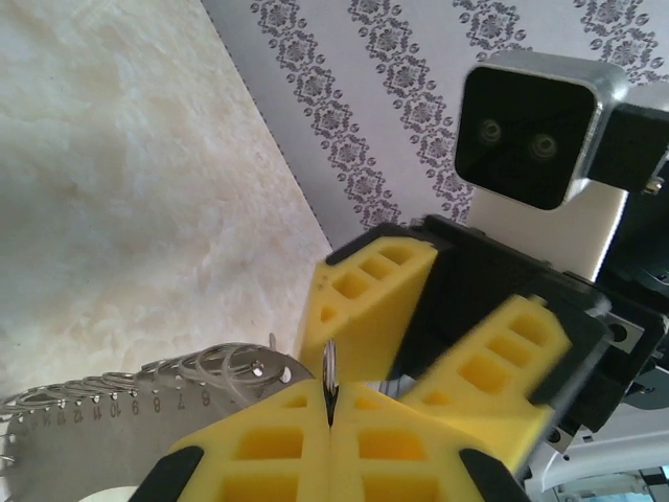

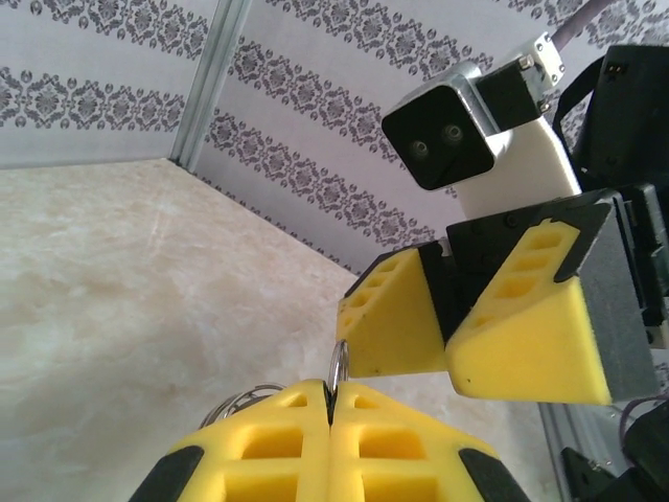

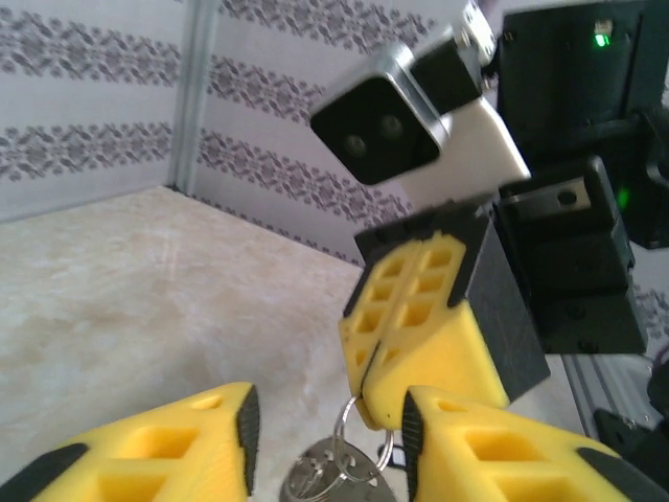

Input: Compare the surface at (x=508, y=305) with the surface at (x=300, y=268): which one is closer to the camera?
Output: The surface at (x=508, y=305)
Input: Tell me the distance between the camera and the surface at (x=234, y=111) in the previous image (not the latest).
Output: 757 mm
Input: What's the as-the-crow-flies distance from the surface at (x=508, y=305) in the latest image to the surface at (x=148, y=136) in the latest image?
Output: 735 mm
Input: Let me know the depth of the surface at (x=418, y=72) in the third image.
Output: 140 mm
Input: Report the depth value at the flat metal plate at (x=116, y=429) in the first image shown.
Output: 136 mm
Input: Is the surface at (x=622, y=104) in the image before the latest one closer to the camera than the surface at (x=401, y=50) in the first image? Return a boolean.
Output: True
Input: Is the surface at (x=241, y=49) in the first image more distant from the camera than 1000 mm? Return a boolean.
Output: False
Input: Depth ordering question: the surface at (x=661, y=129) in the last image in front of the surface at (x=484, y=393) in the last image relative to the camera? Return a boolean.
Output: False
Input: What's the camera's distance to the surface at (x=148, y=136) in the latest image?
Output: 721 mm
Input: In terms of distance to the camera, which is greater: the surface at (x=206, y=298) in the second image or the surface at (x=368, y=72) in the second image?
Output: The surface at (x=368, y=72) in the second image
